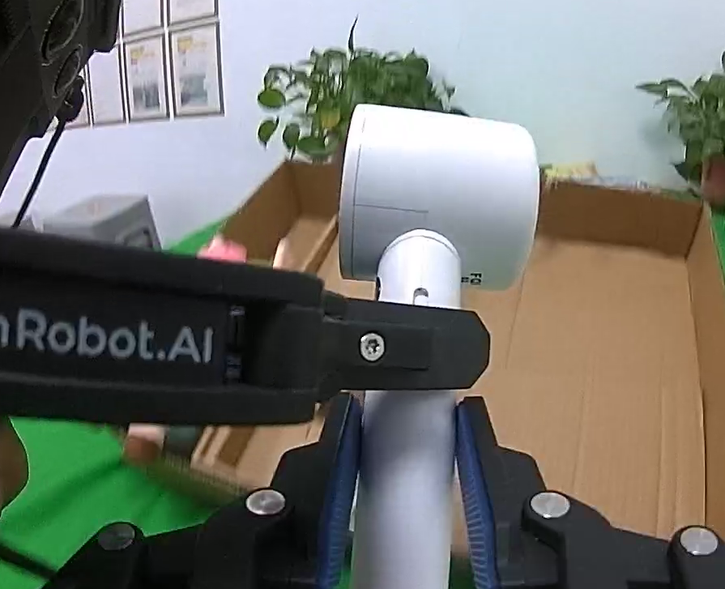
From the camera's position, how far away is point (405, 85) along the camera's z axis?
1.108 m

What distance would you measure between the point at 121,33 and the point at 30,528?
181.1 cm

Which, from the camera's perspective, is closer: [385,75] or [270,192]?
[270,192]

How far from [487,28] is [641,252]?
90.2cm

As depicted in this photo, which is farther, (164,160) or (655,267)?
(164,160)

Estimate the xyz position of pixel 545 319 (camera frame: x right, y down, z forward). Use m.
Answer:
(0.156, 0.022, 0.404)

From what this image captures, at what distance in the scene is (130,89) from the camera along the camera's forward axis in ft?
5.286

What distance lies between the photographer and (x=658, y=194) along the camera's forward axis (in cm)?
40.2

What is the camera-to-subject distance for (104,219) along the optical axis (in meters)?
1.295

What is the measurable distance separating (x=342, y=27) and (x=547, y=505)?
1.388 meters

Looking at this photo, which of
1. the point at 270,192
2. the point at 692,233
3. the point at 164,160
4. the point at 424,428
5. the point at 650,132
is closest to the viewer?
the point at 424,428

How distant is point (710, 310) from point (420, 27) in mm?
1088

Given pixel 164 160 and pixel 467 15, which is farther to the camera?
pixel 164 160

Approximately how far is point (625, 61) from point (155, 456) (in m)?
1.225

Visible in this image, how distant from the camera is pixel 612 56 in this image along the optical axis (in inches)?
38.93

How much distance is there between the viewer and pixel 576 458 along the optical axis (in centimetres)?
31.3

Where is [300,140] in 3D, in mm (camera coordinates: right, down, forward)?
(-141, -340, 1064)

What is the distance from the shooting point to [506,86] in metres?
1.136

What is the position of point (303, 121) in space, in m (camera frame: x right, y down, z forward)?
(-0.150, -0.420, 1.158)

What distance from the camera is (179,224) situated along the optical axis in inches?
70.47

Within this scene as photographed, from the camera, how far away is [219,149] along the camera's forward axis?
1.565 metres

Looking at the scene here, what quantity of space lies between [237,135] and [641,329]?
1.418 metres

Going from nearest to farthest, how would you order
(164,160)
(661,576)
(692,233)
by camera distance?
(661,576) → (692,233) → (164,160)
